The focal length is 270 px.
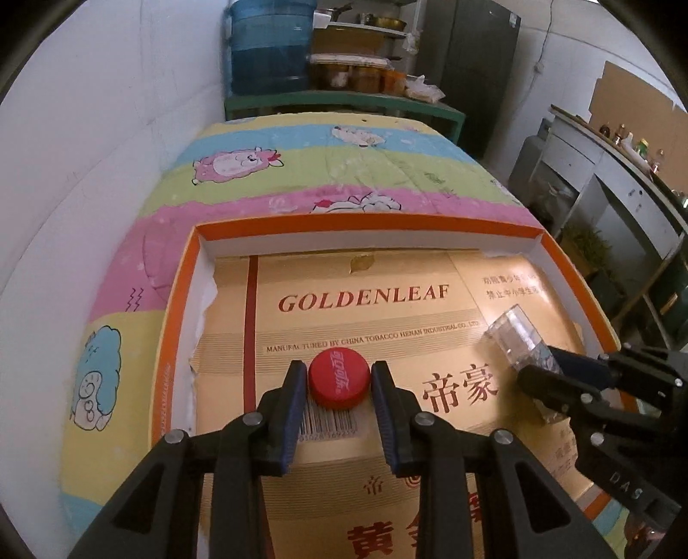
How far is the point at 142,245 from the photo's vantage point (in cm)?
18.1

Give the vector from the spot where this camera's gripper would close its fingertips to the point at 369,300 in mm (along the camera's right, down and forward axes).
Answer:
(18, -35, 31)

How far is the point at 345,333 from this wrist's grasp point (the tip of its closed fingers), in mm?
22

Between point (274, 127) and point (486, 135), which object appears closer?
point (274, 127)

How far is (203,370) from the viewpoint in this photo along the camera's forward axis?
12.0 centimetres

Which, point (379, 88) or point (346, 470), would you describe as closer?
point (346, 470)

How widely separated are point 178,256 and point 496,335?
23.3 cm

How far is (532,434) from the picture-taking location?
112 millimetres

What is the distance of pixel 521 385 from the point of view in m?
0.12

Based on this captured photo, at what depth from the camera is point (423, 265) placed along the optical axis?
0.606ft

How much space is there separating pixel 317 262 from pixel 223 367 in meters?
0.09

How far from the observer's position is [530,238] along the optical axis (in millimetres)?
199

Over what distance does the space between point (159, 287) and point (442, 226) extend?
0.21 meters

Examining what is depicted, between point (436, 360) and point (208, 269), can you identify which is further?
point (208, 269)

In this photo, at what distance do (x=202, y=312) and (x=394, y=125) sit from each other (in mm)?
512

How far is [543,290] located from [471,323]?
103 mm

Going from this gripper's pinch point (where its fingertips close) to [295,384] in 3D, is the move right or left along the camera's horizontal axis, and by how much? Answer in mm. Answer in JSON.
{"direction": "left", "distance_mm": 18}

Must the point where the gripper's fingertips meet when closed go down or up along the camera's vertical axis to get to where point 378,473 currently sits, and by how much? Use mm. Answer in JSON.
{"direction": "down", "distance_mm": 44}

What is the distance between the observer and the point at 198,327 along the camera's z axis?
0.14 m

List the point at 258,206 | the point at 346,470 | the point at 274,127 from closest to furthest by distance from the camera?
the point at 346,470 < the point at 258,206 < the point at 274,127

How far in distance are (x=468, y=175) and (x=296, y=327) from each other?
34.1 centimetres

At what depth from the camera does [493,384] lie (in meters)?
0.13

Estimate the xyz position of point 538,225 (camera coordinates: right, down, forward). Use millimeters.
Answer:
(266, -101, 271)

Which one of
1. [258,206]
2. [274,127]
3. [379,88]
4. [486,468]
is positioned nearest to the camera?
[486,468]

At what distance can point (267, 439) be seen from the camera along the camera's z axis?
0.07m

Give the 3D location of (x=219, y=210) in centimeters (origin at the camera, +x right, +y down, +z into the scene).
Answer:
(-11.0, -8.1, 21.3)

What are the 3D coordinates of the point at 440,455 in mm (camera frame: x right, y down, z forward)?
(28, 44, 61)
